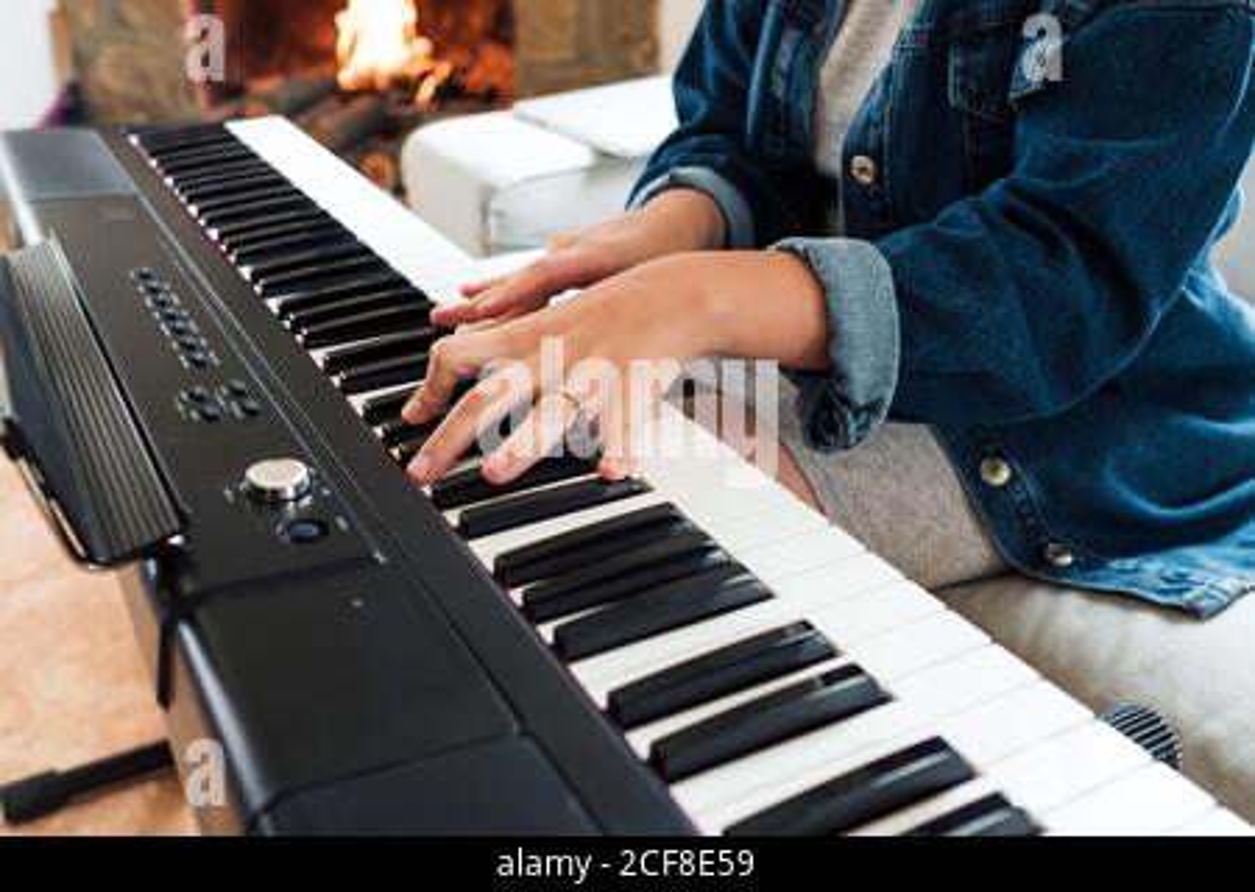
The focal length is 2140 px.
Hey, which is nearer the camera, the white piano key located at column 868, row 656 or the rolled-up cuff located at column 849, row 344?
Answer: The white piano key is closest.
What distance is the black piano key located at column 863, row 793 from the camera at, in cm? A rough figure will do.
Answer: Somewhere near 74 cm.
